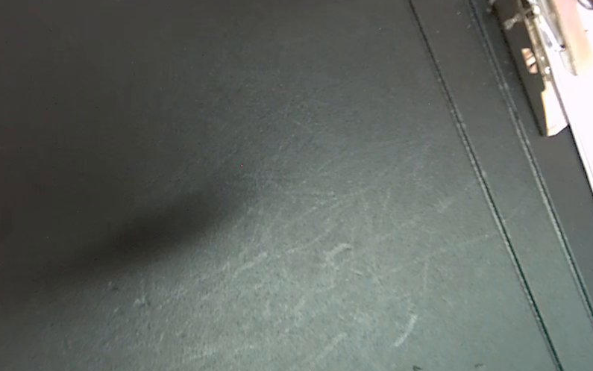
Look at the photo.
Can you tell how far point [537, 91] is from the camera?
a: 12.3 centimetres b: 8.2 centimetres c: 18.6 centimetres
c
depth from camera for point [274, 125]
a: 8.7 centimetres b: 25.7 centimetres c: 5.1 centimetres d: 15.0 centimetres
d
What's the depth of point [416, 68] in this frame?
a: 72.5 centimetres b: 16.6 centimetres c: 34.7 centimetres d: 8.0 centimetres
b
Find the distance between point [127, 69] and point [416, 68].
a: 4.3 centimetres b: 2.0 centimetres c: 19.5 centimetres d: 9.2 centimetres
d
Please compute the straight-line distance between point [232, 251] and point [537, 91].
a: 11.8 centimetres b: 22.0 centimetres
a
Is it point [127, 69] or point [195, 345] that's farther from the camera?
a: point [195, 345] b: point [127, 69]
a
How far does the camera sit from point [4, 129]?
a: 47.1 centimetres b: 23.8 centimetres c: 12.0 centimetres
c
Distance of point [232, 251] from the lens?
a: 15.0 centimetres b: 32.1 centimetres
a
